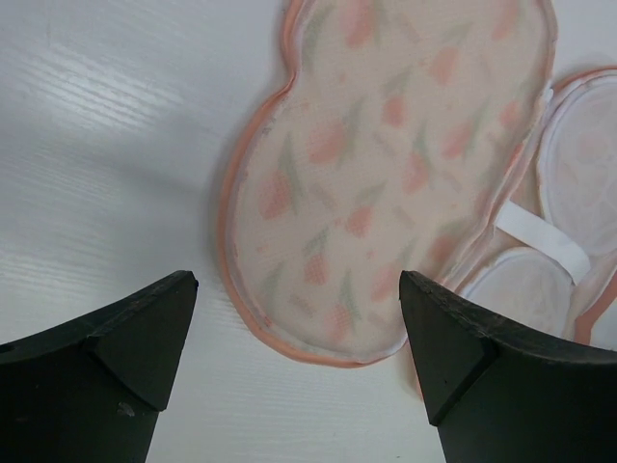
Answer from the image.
[INFO] depth to the point at x=366, y=216: 23.7 cm
[INFO] the point at x=196, y=69 range from camera: 19.8 cm
[INFO] camera depth of the point at x=404, y=245: 26.8 cm
